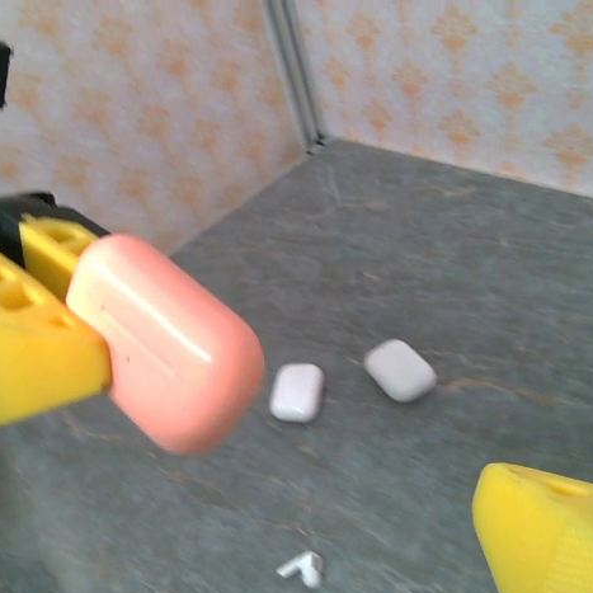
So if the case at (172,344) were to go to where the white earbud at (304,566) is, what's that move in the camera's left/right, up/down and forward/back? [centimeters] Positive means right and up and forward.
[+7.0, -18.3, +23.9]
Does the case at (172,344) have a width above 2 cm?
Yes.
